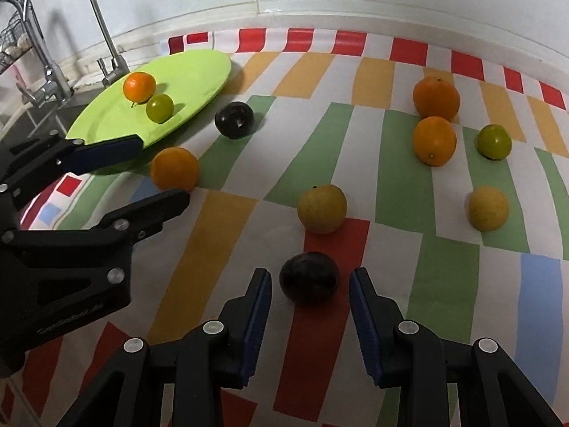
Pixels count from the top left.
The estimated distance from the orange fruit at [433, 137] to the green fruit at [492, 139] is 5.6 centimetres.
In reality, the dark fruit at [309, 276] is 2.7 centimetres wide.
